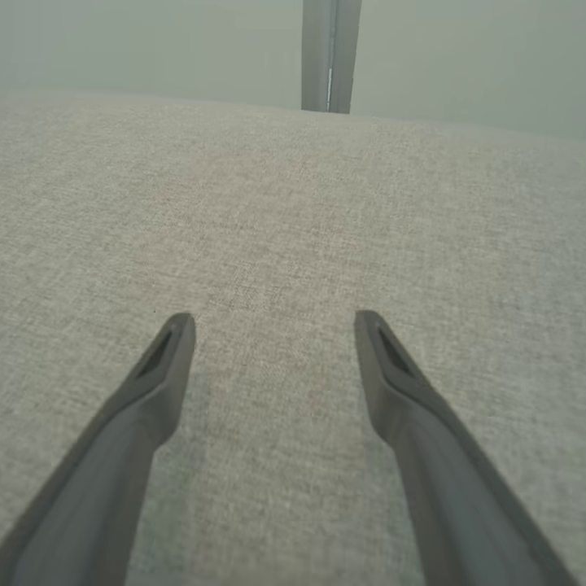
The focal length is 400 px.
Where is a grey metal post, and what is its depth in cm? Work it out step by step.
Pixel: (330, 52)
Opposite edges: (301, 55), (355, 57)
Size in pixels = sqrt((355 - 301)^2 + (57 - 55)^2) = 54 px
Real size: about 6.5 cm
Distance from the camera = focal length * real size / size in pixels = 400 * 6.5 / 54 = 48.1 cm
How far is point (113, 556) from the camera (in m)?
0.06
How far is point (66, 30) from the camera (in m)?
0.55
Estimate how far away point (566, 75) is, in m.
0.42
